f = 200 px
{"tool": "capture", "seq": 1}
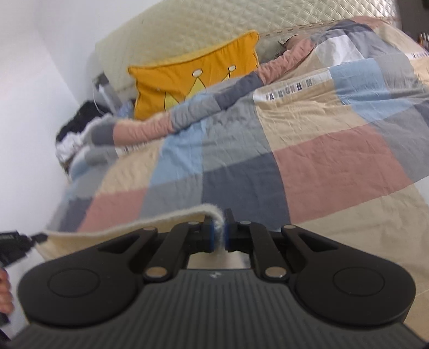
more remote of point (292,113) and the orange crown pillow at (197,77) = orange crown pillow at (197,77)
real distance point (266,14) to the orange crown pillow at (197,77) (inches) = 18.6
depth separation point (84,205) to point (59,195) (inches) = 19.1
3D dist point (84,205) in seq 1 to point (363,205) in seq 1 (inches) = 30.3
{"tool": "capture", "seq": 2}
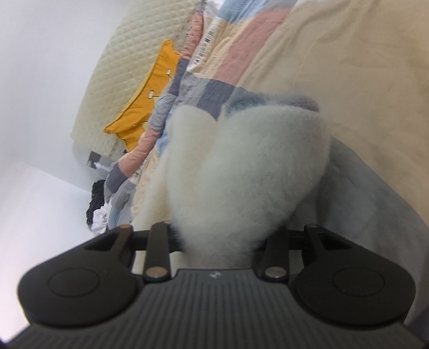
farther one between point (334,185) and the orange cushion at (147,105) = orange cushion at (147,105)
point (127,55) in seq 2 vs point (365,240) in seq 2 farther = point (127,55) in seq 2
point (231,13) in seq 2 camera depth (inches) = 22.2
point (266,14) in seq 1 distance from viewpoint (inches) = 28.3
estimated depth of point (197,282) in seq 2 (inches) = 2.1
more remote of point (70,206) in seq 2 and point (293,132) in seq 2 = point (70,206) in seq 2
